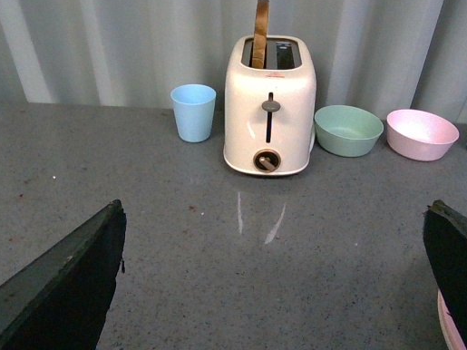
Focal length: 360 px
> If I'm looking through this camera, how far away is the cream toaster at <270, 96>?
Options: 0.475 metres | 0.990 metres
0.475 metres
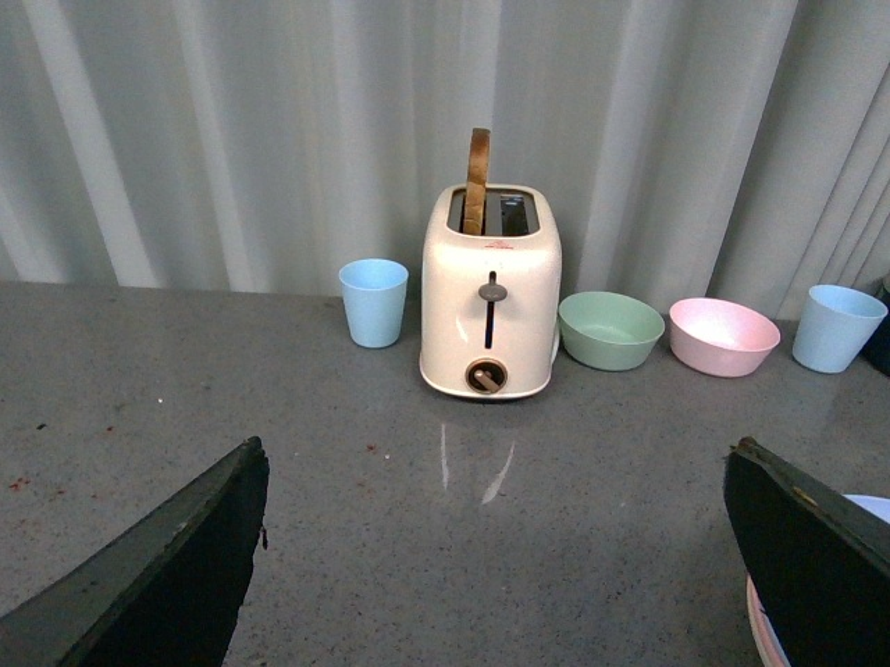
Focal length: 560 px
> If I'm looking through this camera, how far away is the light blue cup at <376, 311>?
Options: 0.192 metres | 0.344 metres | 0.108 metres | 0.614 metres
0.614 metres
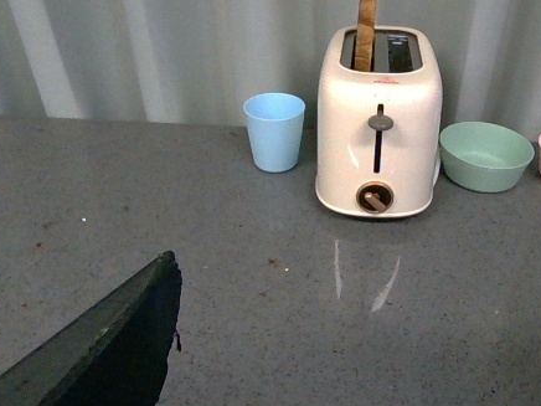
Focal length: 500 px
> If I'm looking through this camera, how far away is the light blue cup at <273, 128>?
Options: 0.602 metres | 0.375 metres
0.602 metres
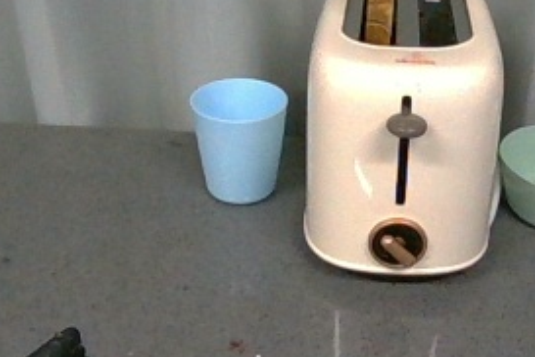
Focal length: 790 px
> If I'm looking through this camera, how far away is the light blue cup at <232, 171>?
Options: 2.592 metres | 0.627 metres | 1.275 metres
0.627 metres
